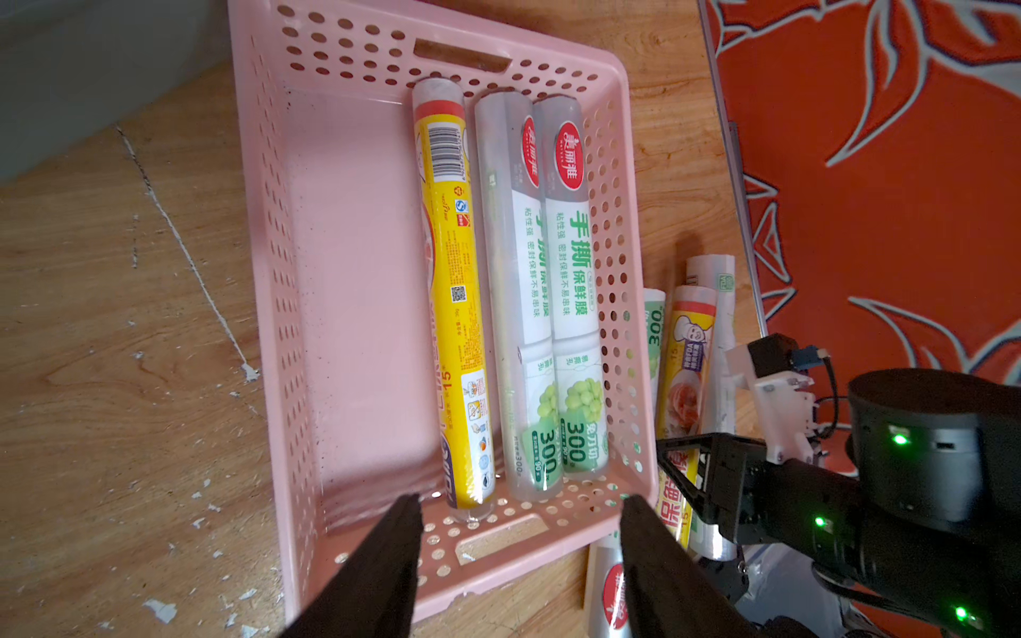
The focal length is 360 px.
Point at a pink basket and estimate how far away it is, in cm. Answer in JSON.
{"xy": [327, 65], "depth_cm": 23.6}
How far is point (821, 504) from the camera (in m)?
0.24
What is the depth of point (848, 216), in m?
0.44
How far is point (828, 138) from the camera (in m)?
0.44
